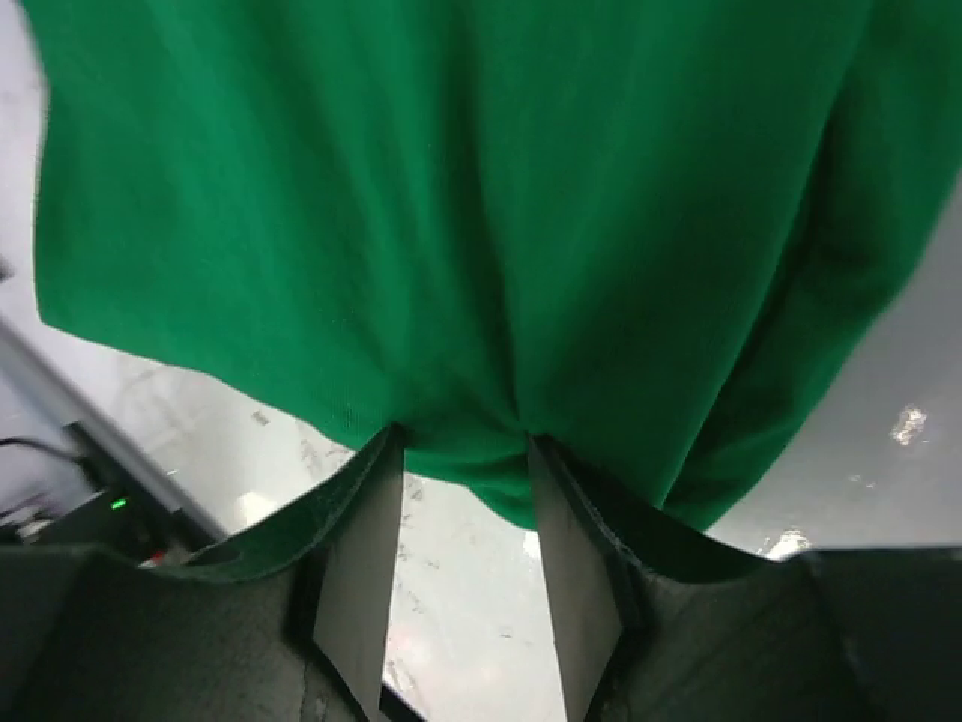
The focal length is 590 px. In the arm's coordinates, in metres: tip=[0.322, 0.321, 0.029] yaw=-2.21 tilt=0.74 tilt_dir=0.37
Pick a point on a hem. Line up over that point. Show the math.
Hem: at (459, 452)
Going straight down, the gripper lands at: (472, 443)
Gap right in the image ~ -0.003 m
Gap up in the image ~ -0.004 m
Image right, in the arm's axes = (cos(yaw), sin(yaw)) = (cos(-2.21), sin(-2.21)) = (-0.597, -0.803)
Image up, in the arm's axes = (-sin(yaw), cos(yaw)) = (0.803, -0.597)
Move = gap right * image right + gap up * image up = -0.003 * (-0.597, -0.803) + (-0.004) * (0.803, -0.597) = (-0.001, 0.005) m
Goal = tip + move = (0.322, 0.321) + (-0.001, 0.005) = (0.321, 0.326) m
Length of the move = sqrt((-0.001)**2 + 0.005**2) = 0.005 m
Lined up already (within 0.02 m)? 0.005 < 0.02, so yes
